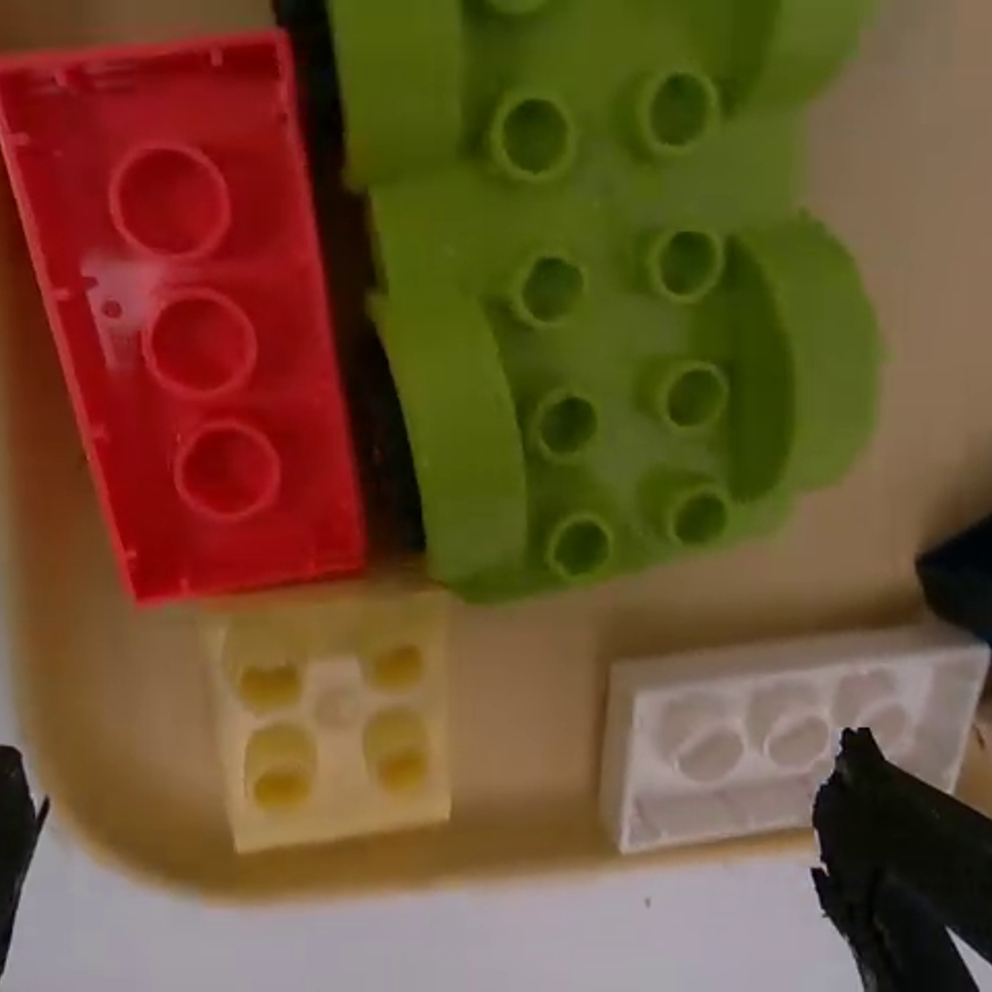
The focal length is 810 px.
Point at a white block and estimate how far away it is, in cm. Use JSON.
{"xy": [773, 728], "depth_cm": 13.8}
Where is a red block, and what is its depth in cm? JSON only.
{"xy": [184, 311], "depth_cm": 9.4}
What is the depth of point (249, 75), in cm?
8.7
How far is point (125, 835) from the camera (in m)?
0.123
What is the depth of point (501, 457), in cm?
9.0
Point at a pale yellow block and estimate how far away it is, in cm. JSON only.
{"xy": [335, 720], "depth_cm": 11.1}
